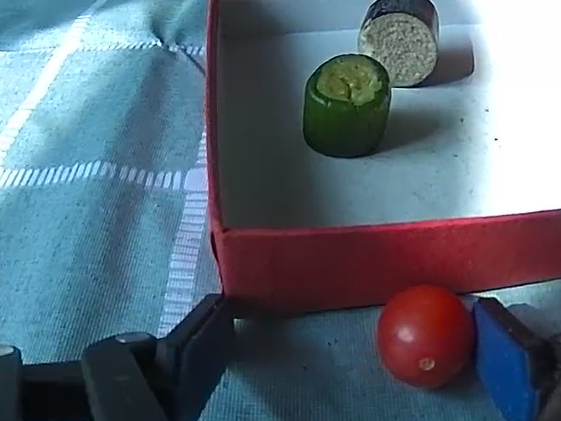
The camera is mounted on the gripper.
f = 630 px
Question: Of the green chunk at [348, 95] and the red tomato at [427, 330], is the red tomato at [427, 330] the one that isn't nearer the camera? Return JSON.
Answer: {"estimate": "no"}

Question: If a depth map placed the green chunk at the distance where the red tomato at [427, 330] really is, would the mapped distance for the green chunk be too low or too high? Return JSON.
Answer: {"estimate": "too low"}

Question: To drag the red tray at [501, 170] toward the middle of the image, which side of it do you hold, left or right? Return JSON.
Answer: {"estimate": "left"}

